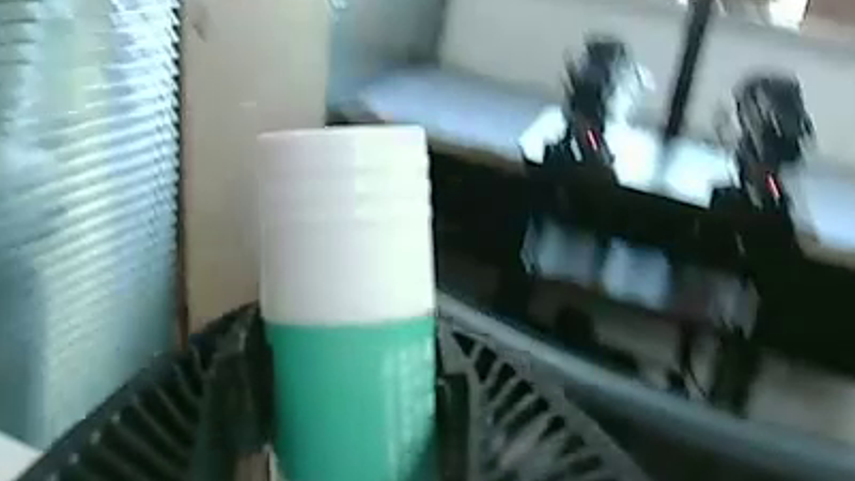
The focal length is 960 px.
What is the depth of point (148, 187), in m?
1.23
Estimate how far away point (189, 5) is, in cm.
110.1
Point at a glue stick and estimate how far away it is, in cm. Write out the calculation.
Pixel: (355, 392)
Opposite edges: (272, 413), (434, 408)
Size in the image = √((434 - 272)² + (413 - 408)²) = 162 px
True size ≈ 2.1 cm
Distance = focal length · true size / size in the image = 960 · 2.1 / 162 = 12.4 cm
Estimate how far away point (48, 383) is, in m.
1.16
